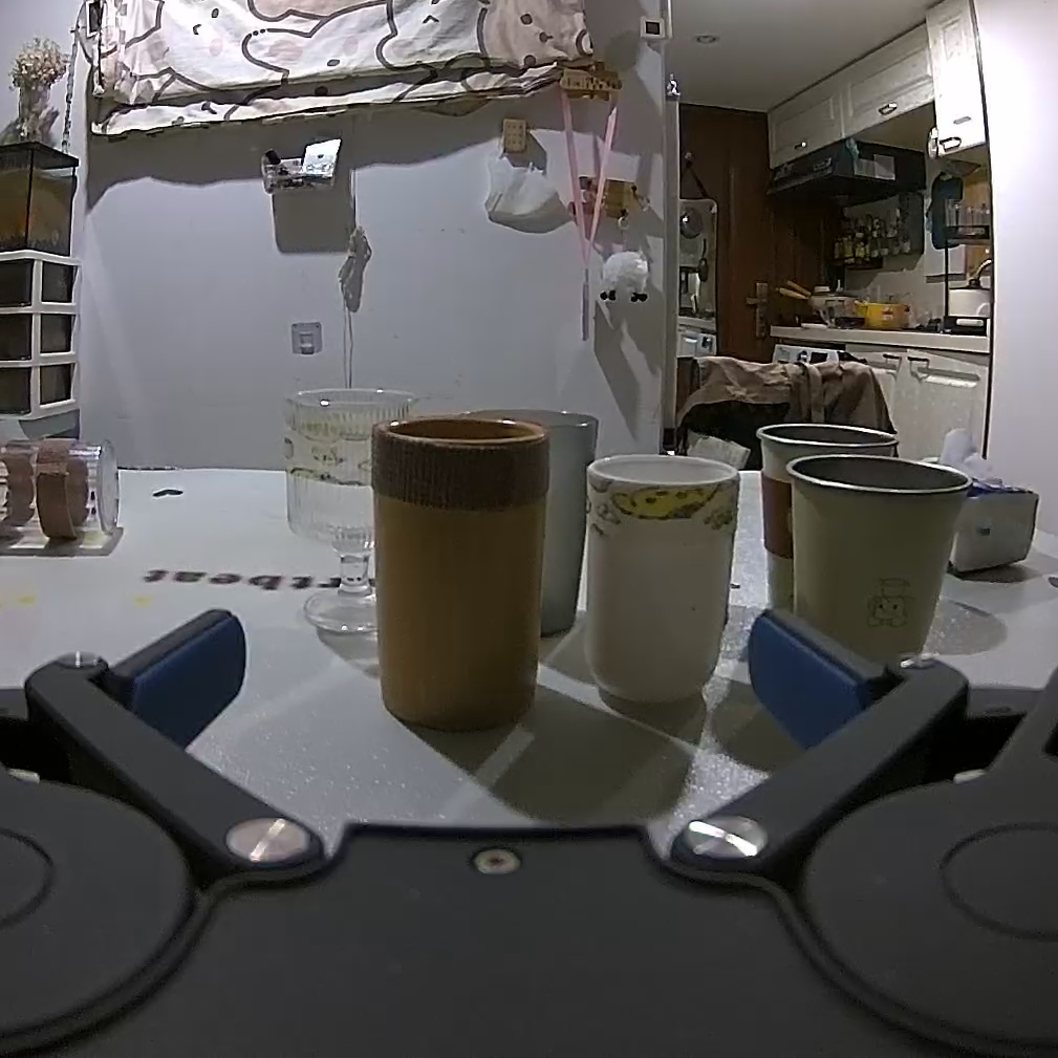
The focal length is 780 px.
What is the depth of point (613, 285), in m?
1.365
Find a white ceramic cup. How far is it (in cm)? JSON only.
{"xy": [661, 577], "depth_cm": 30.0}
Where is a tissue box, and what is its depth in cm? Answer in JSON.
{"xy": [996, 524], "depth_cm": 45.9}
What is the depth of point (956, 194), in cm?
244.6
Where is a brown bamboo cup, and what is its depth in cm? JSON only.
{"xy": [461, 571], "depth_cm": 28.7}
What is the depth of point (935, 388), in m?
2.087
